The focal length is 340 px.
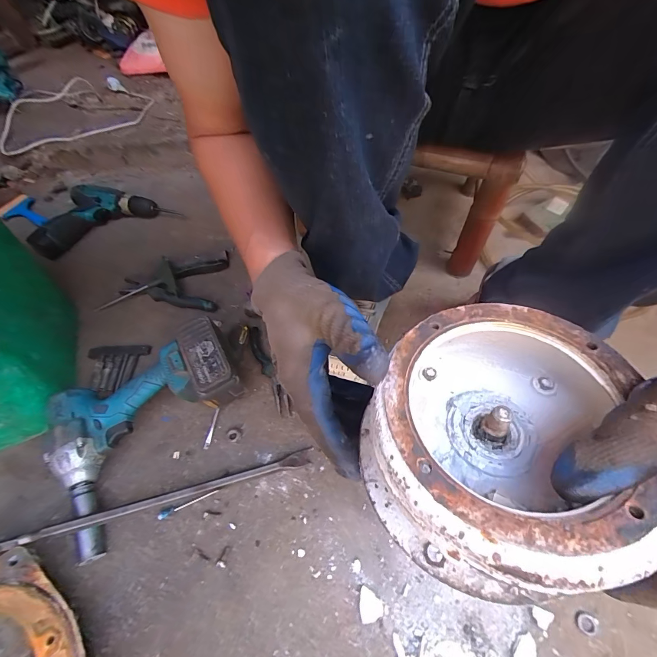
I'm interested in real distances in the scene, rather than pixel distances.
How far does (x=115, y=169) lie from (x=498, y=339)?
3.159 ft

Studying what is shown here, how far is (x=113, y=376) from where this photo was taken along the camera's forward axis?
517 millimetres

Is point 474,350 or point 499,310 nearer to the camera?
point 499,310

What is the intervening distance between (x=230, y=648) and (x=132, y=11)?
5.574 feet

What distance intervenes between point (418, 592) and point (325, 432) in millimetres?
260

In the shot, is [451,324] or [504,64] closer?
[451,324]

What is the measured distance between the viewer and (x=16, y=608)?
321 mm

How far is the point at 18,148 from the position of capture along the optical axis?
79.6cm

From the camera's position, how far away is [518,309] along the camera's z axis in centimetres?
21.7

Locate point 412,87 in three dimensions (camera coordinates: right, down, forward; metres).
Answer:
(0.046, -0.134, 0.187)

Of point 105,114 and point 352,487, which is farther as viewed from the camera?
point 105,114

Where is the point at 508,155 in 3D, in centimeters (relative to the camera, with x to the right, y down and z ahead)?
(23.8, -23.0, 44.5)

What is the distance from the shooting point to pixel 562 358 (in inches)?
9.39

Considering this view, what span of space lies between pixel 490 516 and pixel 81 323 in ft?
2.287

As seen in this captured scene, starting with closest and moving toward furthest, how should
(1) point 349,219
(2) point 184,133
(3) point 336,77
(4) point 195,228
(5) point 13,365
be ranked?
1. (3) point 336,77
2. (1) point 349,219
3. (5) point 13,365
4. (4) point 195,228
5. (2) point 184,133

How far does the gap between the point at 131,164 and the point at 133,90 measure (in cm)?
35.9

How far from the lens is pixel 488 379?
23.8cm

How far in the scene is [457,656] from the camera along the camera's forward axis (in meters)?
0.327

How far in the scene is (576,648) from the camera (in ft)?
1.081

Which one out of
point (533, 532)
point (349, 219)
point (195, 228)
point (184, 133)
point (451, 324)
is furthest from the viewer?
point (184, 133)

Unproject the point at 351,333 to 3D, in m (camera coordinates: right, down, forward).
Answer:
(0.014, 0.003, 0.210)

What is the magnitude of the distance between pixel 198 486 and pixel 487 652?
0.346 meters

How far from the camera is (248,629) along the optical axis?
34.8 centimetres
